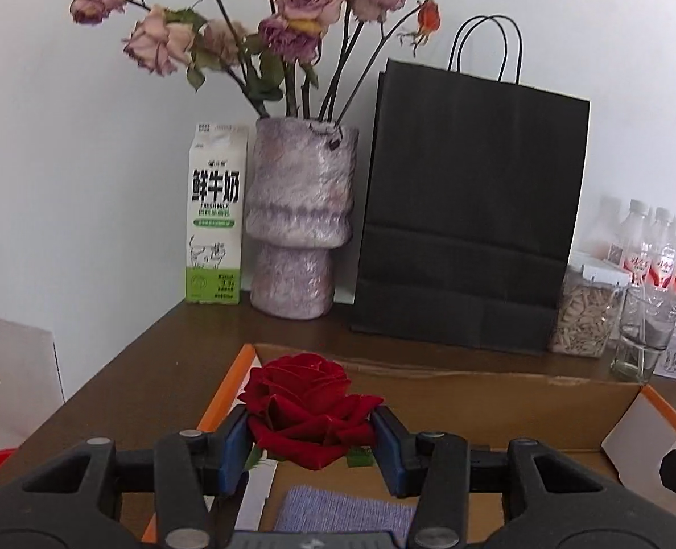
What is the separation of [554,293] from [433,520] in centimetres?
48.4

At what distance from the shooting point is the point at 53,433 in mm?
252

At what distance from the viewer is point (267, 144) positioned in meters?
0.472

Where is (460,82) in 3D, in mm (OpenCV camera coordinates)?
(145, -228, 452)

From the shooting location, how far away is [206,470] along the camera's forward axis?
0.303ft

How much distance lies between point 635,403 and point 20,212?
3.144 feet

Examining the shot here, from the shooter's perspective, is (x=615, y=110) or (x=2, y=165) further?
(x=2, y=165)

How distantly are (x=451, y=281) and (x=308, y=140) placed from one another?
0.761 feet

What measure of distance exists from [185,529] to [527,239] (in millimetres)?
489

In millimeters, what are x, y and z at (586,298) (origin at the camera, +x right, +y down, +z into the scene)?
(324, 25, 484)

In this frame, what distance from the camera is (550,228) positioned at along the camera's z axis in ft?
1.507

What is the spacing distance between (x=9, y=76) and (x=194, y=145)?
511 mm

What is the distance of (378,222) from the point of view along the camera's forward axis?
486 mm

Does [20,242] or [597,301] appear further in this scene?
[20,242]

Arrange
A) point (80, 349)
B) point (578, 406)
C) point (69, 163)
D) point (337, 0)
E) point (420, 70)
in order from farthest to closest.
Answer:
point (80, 349), point (69, 163), point (420, 70), point (337, 0), point (578, 406)

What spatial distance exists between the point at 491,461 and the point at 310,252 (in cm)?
42.5

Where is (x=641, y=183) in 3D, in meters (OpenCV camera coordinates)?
(0.478, -0.154, 0.535)

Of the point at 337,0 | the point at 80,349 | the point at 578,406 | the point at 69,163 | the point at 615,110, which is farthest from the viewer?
the point at 80,349

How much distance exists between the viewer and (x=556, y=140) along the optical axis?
0.437 metres

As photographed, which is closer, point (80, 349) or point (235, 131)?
point (235, 131)

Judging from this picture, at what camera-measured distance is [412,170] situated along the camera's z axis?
473 mm

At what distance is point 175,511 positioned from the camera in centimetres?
6.2

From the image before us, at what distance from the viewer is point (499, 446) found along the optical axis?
0.996 feet
